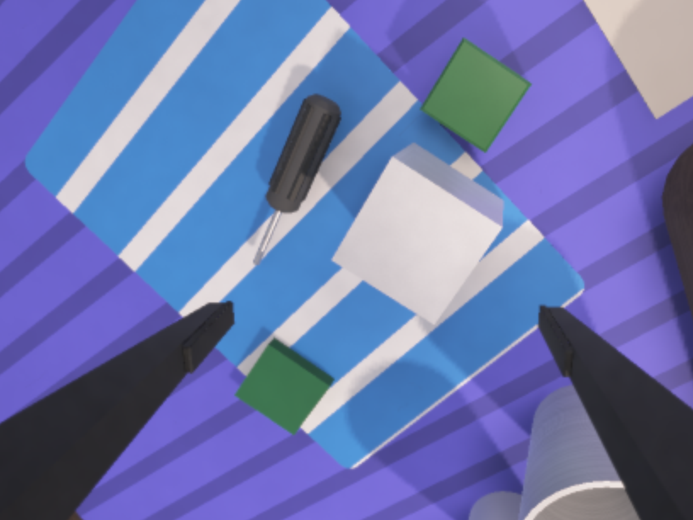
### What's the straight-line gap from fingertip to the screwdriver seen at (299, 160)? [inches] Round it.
About 6 inches

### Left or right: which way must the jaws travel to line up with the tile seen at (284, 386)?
Left

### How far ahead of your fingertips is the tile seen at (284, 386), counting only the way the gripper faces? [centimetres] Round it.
About 16 centimetres

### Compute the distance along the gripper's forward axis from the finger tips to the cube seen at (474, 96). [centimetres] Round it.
About 11 centimetres

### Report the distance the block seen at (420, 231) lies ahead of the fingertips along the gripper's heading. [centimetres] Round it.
About 9 centimetres

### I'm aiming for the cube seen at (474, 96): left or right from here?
Right

